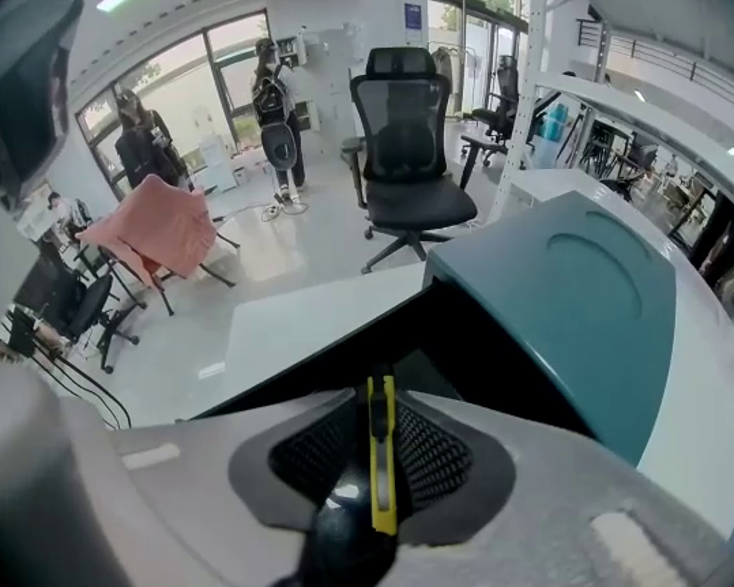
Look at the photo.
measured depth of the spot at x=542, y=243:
0.11 m
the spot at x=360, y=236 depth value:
1.52 m
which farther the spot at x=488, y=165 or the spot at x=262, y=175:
the spot at x=262, y=175
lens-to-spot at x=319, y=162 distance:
2.66 m
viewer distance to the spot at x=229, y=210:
2.19 m
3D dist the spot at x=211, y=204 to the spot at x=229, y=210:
0.63 m
